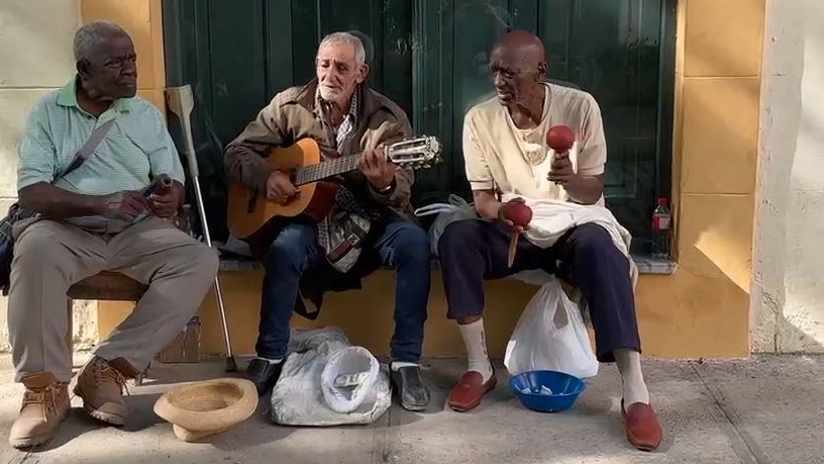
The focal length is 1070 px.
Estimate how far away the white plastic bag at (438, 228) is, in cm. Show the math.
Endpoints: (427, 234), (475, 212)
True size ≈ 20.1 cm
Apparent size = √((475 − 427)² + (234 − 212)²) = 53 px
Distance from the camera = focal length × true size / apparent size = 1070 × 20.1 / 53 = 405.8 cm
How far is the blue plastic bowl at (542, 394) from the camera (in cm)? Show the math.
Endpoints: (509, 383), (584, 388)
True size ≈ 25.9 cm
Apparent size = √((584 − 509)² + (388 − 383)²) = 75 px
Distance from the camera = focal length × true size / apparent size = 1070 × 25.9 / 75 = 369.5 cm
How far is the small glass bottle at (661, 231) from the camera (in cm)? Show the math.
Endpoints: (662, 196), (662, 257)
True size ≈ 24.0 cm
Apparent size = 257 − 196 = 61 px
Distance from the camera = focal length × true size / apparent size = 1070 × 24.0 / 61 = 421.0 cm
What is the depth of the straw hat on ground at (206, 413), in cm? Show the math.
Endpoints: (160, 418), (254, 384)
True size ≈ 32.0 cm
Apparent size = √((254 − 160)² + (418 − 384)²) = 100 px
Distance from the camera = focal length × true size / apparent size = 1070 × 32.0 / 100 = 342.4 cm
